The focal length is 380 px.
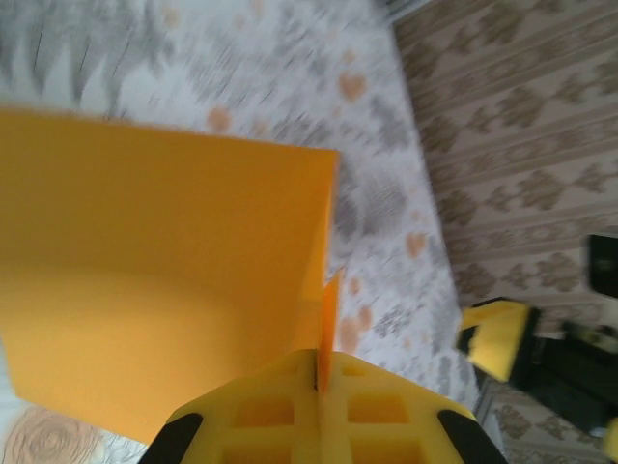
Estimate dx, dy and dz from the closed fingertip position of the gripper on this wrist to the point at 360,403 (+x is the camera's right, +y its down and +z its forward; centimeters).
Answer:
(0.7, -0.2, -2.4)

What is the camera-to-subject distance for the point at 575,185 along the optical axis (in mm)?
591

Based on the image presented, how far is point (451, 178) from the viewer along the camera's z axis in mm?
700

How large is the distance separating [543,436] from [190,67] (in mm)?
819

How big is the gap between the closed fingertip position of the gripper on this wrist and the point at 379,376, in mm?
22

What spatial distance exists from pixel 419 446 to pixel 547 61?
0.705 m

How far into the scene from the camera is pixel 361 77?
522 mm

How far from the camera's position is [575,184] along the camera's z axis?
59.0 centimetres

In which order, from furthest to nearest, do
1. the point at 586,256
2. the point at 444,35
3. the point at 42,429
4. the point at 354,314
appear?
the point at 444,35
the point at 354,314
the point at 586,256
the point at 42,429

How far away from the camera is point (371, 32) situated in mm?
581

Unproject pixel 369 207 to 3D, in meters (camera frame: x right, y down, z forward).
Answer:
(0.071, -0.032, 0.471)

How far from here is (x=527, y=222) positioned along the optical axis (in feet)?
2.092

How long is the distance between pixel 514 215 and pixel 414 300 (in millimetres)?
269

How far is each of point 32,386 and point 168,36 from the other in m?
0.240

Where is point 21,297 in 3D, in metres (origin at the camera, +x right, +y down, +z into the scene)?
(-0.123, 0.027, 0.157)

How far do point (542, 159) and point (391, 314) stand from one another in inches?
15.11

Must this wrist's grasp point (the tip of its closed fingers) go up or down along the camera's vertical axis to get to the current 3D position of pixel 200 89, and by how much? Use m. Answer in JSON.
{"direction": "up", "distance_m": 0.145}

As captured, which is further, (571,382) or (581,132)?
(581,132)

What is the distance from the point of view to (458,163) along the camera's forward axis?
68.9 cm

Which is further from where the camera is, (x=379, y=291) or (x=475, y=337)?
(x=379, y=291)

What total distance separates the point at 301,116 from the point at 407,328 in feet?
0.981

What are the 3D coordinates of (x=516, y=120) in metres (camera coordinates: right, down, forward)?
(0.341, -0.188, 0.624)

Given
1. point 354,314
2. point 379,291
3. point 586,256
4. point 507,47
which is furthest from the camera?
point 507,47

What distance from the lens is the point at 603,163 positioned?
1.856 feet

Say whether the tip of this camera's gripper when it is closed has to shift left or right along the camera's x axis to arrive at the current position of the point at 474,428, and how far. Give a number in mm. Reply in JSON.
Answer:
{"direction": "right", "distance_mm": 23}

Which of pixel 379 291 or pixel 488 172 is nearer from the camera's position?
pixel 379 291

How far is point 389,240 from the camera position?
0.499 m
